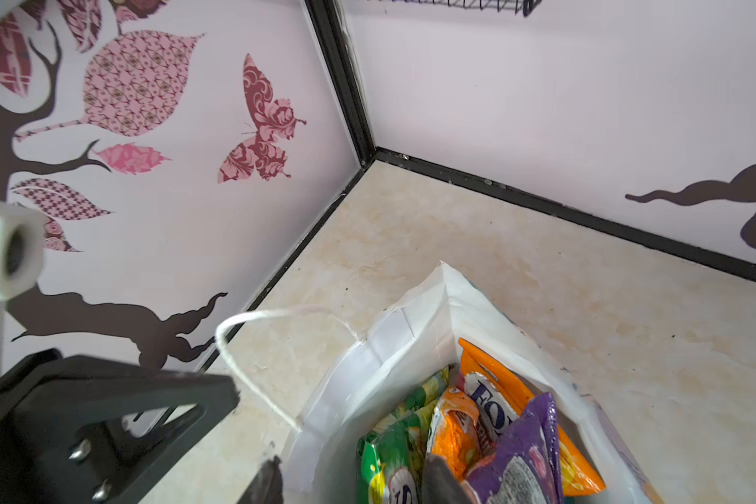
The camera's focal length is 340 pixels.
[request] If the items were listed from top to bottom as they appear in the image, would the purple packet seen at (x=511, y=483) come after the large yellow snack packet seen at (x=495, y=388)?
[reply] yes
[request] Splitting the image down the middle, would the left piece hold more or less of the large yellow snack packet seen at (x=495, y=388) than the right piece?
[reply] less
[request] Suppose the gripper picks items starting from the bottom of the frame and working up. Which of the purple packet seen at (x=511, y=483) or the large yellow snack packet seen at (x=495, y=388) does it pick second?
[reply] the large yellow snack packet
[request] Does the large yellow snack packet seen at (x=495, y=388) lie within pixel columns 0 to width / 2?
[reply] no
